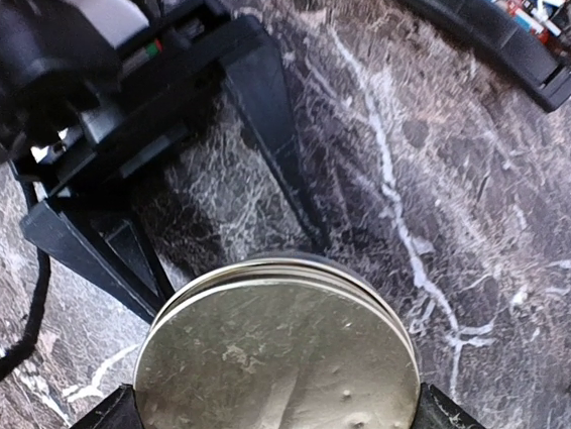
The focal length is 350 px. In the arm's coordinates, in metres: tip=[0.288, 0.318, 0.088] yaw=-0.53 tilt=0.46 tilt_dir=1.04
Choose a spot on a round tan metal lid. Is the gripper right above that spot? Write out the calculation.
Round tan metal lid: at (270, 374)
Going straight down, the gripper lands at: (275, 407)
Gap right in the picture ≈ -0.001 m
Gap up in the picture ≈ 0.015 m
Picture right, in the arm's axes = (cos(yaw), sin(yaw)) = (cos(-0.53), sin(-0.53)) = (0.863, -0.506)
Picture up, in the arm's axes = (-sin(yaw), cos(yaw)) = (0.506, 0.863)
Move = gap right × picture right + gap up × picture up = -0.001 × (0.863, -0.506) + 0.015 × (0.506, 0.863) = (0.007, 0.013) m
New position = tip + move = (0.288, 0.318) + (0.007, 0.013) = (0.295, 0.331) m
Length of the move = √(0.007² + 0.013²) = 0.015 m
Lined up (within 0.02 m)? 0.015 < 0.02, so yes
